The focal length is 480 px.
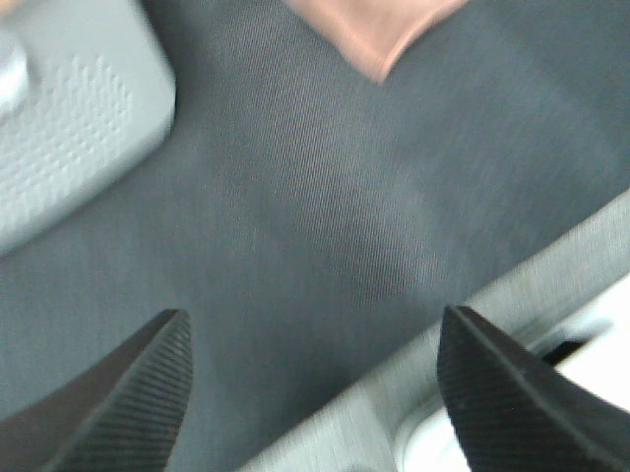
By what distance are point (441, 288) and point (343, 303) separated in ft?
0.22

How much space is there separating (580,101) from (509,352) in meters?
0.33

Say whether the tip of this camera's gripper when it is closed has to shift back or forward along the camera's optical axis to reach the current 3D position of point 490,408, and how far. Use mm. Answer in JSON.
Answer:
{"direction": "back", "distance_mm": 28}

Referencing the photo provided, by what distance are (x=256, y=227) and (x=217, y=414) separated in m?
0.13

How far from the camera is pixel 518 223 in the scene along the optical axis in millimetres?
341

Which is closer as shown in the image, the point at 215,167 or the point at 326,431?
the point at 326,431

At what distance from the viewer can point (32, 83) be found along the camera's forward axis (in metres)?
0.25

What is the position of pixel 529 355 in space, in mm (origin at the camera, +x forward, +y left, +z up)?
(93, -41, -27)

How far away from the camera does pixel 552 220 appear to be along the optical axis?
340 millimetres

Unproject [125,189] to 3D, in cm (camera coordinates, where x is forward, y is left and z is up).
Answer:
(36.5, 14.1, 1.9)

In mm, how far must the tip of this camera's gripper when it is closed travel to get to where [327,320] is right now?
211

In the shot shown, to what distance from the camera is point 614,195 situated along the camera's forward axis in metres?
0.34

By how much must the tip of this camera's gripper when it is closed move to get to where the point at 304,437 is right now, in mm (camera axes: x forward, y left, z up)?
(185, 5, -107)

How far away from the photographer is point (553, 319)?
32.1cm

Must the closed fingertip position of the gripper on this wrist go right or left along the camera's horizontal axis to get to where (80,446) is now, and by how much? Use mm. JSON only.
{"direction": "left", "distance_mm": 31}

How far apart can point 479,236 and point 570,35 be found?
18.0 cm

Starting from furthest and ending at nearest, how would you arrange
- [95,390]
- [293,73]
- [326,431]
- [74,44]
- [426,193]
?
[293,73], [426,193], [326,431], [74,44], [95,390]

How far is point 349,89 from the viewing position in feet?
1.24

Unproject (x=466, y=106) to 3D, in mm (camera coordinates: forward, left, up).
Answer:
(368, -115, 81)

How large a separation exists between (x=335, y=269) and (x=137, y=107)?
171 millimetres

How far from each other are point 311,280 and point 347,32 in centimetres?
20.0

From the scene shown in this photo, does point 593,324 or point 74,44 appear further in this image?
point 593,324

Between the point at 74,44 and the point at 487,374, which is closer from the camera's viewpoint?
the point at 487,374

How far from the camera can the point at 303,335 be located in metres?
0.33

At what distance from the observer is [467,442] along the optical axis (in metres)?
0.10

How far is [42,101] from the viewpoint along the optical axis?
0.870 ft

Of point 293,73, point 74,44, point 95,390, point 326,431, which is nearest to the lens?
point 95,390
